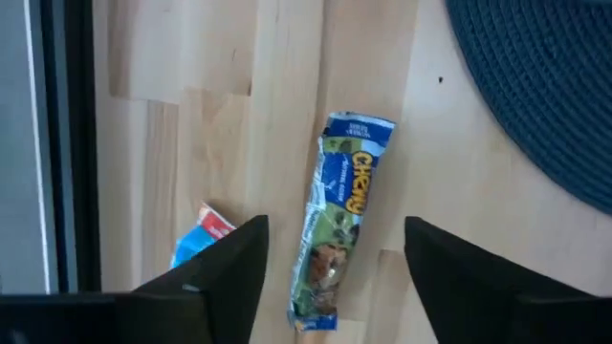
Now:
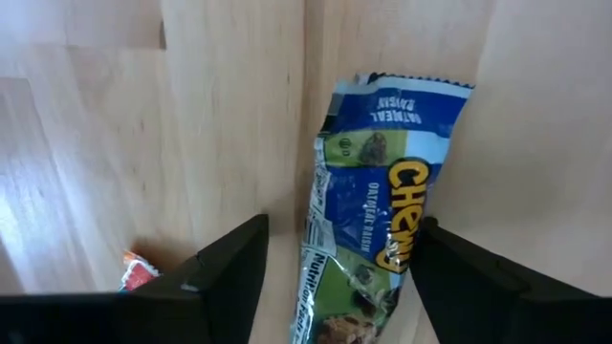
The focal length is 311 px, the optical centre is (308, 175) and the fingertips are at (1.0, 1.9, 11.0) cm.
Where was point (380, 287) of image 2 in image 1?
[347, 224]
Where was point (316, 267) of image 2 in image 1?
[313, 216]
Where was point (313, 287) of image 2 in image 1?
[311, 228]
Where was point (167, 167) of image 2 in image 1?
[237, 157]
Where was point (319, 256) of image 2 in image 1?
[316, 210]
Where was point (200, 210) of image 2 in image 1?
[251, 184]
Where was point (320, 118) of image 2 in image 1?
[322, 130]
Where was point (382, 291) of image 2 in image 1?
[349, 227]
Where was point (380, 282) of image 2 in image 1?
[347, 221]
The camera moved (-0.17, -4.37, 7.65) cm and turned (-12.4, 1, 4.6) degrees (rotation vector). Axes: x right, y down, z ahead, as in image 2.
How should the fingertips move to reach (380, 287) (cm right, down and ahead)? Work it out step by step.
Match in image 1: (347, 224)
Lens distortion: small
Corrected for the turn = (347, 224) rotated by (12.4, -1, -4.6) degrees = (342, 153)
Shift in y = 153 - 287 = -134 px
Pixels from centre = 153 - 175 = -22 px
Depth = (focal length * move down - pixels from centre * move ahead) / shift = (311 * (-4.37) - (-22) * 7.65) / (-134) = (-1359.07 - (-168.3)) / (-134) = -1190.77 / (-134) = 8.9 cm
Right of the camera = (x - centre x) * depth / focal length = (380 - 308) * 8.9 / 311 = 2.1 cm
Down from the camera = (y - centre y) * depth / focal length = (287 - 175) * 8.9 / 311 = 3.2 cm
Offset = (right, down, depth) - fingertips = (2.1, 3.2, 8.9) - (1.0, 1.9, 11.0) = (1.1, 1.3, -2.1) cm
Would closing now pinch that exact spot? yes
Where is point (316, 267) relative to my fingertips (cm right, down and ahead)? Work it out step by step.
Match in image 1: (313, 216)
Lens distortion: small
Corrected for the turn = (313, 216) rotated by (12.4, -1, -4.6) degrees = (308, 148)
Shift in y = 148 - 267 = -119 px
Pixels from centre = 148 - 175 = -27 px
Depth = (focal length * move down - pixels from centre * move ahead) / shift = (311 * (-4.37) - (-27) * 7.65) / (-119) = (-1359.07 - (-206.55)) / (-119) = -1152.52 / (-119) = 9.7 cm
Right of the camera = (x - centre x) * depth / focal length = (316 - 308) * 9.7 / 311 = 0.2 cm
Down from the camera = (y - centre y) * depth / focal length = (267 - 175) * 9.7 / 311 = 2.9 cm
Offset = (right, down, depth) - fingertips = (0.2, 2.9, 9.7) - (1.0, 1.9, 11.0) = (-0.8, 1.0, -1.3) cm
Would closing now pinch that exact spot? yes
